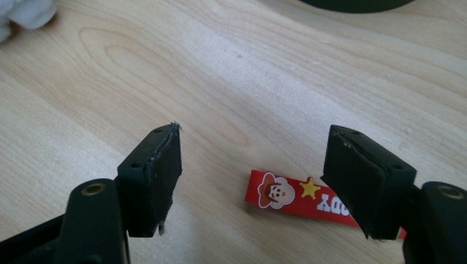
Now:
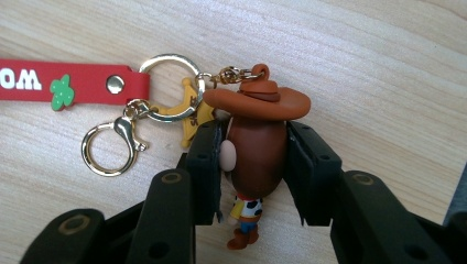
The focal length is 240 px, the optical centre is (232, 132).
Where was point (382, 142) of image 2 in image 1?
out of view
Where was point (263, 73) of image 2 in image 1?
out of view
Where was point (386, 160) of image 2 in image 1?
out of view
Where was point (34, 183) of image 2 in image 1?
out of view
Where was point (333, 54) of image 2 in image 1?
out of view
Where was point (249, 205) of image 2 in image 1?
out of view
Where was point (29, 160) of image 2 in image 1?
out of view
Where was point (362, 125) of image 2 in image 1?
out of view
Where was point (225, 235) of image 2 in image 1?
out of view
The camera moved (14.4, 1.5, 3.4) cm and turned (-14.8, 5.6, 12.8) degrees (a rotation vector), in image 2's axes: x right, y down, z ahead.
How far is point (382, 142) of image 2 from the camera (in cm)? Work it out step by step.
In image 1: out of view, so can't triangulate
Estimated depth: about 11.6 cm
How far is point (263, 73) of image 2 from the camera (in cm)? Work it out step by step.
In image 1: out of view, so can't triangulate
Estimated depth: about 8.5 cm
